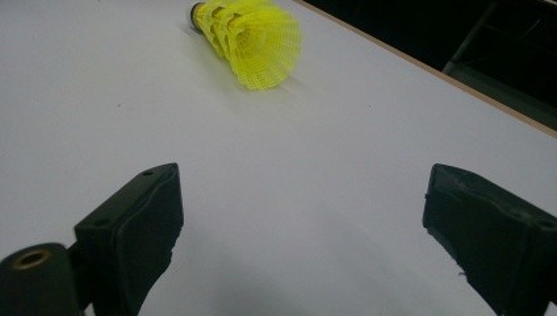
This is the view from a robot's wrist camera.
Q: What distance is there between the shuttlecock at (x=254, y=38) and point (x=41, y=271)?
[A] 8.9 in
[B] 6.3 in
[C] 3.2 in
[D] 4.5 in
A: A
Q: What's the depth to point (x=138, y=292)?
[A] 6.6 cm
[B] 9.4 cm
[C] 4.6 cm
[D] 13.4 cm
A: A
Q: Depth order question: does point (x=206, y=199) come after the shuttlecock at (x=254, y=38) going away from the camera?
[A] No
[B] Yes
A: A
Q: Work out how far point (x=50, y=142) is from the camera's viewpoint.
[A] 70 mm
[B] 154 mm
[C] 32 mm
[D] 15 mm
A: B
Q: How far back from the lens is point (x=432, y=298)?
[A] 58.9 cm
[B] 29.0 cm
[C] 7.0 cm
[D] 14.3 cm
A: D
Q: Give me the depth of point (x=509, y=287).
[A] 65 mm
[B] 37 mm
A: A
